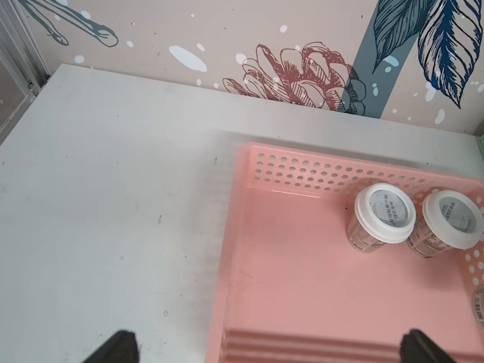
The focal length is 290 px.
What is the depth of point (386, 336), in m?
0.339
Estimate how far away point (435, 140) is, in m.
0.543
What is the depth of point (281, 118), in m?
0.509
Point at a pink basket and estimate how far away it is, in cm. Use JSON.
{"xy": [318, 307], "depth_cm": 34.4}
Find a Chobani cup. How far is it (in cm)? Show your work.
Position in the image: (382, 221)
Opposite edges: (373, 251), (392, 185)
Span in the image = √((392 - 373)² + (251 - 185)²) = 69 px
True span ≈ 8.2 cm
Distance from the camera = focal length × true span / span in the image = 290 × 8.2 / 69 = 34.5 cm
